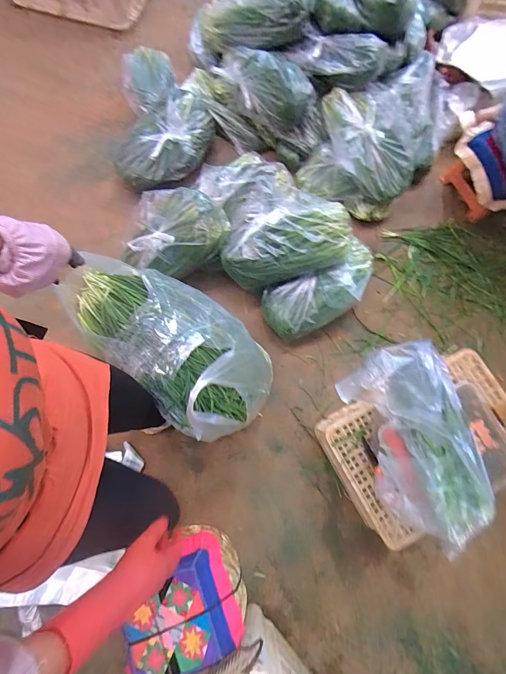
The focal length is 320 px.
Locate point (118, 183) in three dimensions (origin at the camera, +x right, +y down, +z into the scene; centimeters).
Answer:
(-53.6, -61.0, 126.8)

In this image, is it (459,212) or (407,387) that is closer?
(407,387)

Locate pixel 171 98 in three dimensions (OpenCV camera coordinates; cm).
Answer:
(-28.5, -83.9, 111.8)

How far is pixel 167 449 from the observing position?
1124mm

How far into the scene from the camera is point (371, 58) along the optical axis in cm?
104.4

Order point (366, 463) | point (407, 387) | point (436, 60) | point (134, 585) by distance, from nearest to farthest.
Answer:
point (134, 585)
point (407, 387)
point (366, 463)
point (436, 60)

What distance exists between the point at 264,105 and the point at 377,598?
67.10 inches

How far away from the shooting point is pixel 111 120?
51.33 inches

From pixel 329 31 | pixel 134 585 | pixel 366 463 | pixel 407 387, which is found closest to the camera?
pixel 134 585

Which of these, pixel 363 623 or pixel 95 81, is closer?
pixel 363 623

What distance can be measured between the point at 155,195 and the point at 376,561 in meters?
1.383

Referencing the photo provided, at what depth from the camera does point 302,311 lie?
1113 millimetres

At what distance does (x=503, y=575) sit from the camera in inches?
40.49

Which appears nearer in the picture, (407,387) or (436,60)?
(407,387)

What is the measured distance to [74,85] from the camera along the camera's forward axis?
130.4cm

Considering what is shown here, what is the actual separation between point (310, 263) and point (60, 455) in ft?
2.934

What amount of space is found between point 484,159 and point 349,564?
1461mm

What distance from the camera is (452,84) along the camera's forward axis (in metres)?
1.253

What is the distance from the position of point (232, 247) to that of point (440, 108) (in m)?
0.994

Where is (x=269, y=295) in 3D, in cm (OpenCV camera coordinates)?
(6.0, -14.7, 113.8)

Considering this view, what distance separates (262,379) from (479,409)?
25.94 inches

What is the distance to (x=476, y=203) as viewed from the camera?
1199 mm

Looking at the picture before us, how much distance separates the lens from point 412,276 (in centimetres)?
125.0
